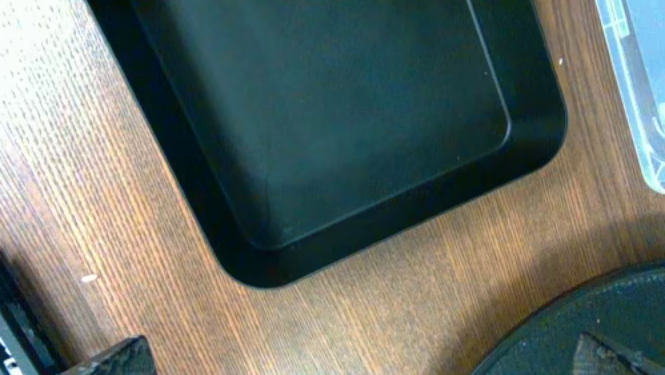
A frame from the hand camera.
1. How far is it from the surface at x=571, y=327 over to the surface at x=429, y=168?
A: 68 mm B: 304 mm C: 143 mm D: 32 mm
C
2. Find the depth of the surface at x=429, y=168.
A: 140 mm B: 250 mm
B
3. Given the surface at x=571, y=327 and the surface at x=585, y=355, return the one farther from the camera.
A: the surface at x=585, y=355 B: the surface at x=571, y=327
B
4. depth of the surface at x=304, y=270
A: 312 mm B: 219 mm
B
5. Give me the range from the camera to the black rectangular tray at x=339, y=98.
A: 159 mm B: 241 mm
B
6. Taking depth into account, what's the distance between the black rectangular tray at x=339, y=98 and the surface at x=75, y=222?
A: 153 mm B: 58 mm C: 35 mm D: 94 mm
A
